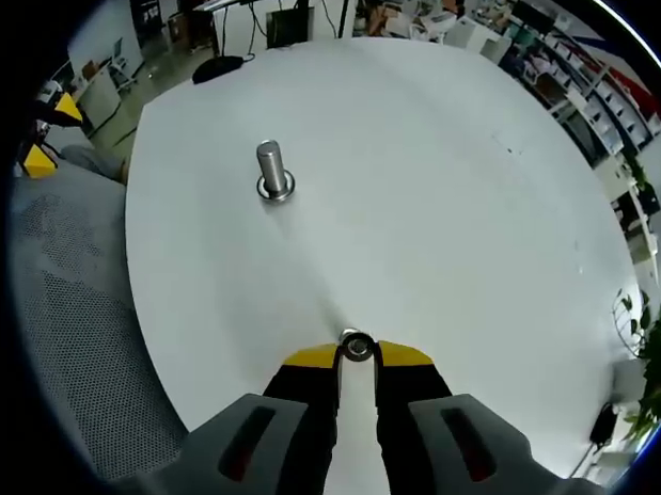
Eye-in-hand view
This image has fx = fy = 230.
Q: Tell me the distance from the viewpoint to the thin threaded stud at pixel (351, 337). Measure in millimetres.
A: Depth: 122 millimetres.
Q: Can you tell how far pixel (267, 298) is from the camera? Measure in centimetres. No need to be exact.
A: 19 centimetres from the camera.
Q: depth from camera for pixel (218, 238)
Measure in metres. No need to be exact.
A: Maybe 0.20 metres.
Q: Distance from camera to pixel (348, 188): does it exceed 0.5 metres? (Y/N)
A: N
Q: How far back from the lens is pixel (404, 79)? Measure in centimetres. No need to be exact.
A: Estimated at 32 centimetres.
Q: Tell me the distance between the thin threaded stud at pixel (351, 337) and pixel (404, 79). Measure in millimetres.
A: I get 442 millimetres.
